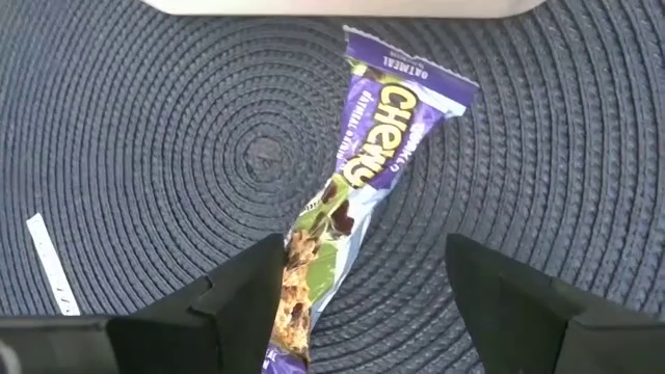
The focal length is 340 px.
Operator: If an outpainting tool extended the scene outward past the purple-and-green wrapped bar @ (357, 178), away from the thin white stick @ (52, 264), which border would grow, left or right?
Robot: right
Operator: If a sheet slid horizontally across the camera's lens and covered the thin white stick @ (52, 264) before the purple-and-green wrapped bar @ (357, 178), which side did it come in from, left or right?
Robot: left
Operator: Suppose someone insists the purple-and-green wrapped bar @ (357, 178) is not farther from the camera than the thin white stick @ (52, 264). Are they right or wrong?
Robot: right
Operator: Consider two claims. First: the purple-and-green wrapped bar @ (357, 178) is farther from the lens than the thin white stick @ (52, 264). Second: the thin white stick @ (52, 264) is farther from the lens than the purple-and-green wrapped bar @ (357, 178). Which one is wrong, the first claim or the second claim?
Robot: the first claim
